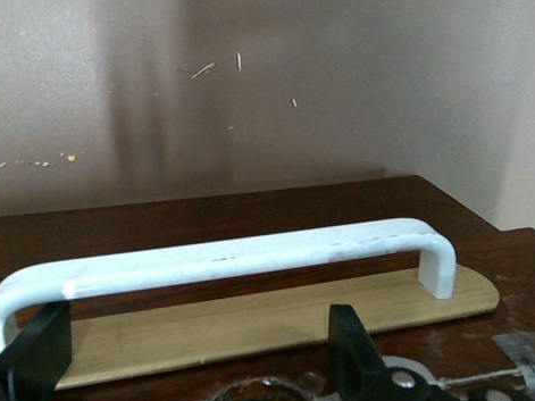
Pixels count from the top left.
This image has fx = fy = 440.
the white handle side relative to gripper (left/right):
left
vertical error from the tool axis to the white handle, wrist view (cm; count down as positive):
-2.3
